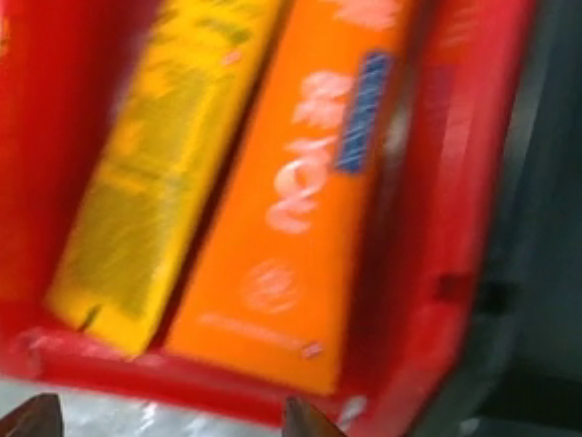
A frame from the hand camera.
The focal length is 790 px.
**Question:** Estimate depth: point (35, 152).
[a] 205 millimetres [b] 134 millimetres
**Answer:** a

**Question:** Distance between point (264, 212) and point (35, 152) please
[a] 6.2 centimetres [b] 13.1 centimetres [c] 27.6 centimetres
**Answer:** a

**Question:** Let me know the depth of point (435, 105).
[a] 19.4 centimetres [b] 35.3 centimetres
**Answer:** a

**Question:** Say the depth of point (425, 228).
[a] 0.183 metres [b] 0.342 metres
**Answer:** a

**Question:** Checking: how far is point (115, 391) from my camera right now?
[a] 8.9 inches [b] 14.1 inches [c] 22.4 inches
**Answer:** a

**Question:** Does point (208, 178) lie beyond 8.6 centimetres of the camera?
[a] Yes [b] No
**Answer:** a

